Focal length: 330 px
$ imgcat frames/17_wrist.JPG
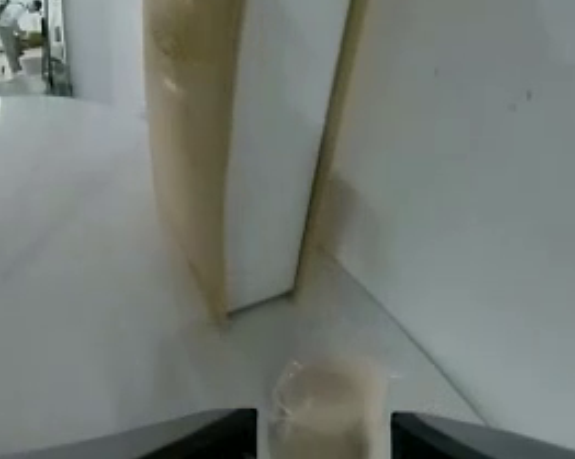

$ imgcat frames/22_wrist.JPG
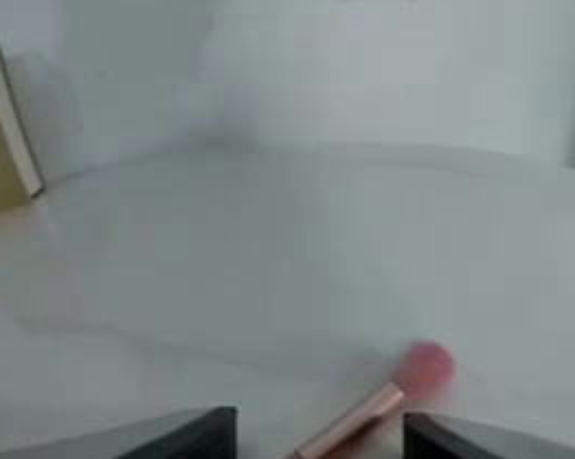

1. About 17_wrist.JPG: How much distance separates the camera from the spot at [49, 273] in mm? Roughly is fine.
around 190 mm
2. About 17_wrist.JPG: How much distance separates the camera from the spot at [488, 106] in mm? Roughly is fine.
around 97 mm
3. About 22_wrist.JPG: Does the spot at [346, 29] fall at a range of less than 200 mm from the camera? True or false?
false
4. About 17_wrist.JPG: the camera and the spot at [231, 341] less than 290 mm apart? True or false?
true
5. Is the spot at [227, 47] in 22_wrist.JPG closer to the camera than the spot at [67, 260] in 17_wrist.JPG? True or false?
false
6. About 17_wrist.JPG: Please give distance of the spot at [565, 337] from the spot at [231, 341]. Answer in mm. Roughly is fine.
around 149 mm
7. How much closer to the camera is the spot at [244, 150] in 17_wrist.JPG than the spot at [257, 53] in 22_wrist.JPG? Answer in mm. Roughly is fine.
307 mm
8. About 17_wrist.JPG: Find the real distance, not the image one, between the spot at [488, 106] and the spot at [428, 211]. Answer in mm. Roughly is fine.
around 49 mm
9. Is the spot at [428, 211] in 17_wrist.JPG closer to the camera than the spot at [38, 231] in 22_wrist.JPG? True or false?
true
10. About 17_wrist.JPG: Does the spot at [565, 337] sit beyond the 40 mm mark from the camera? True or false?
true
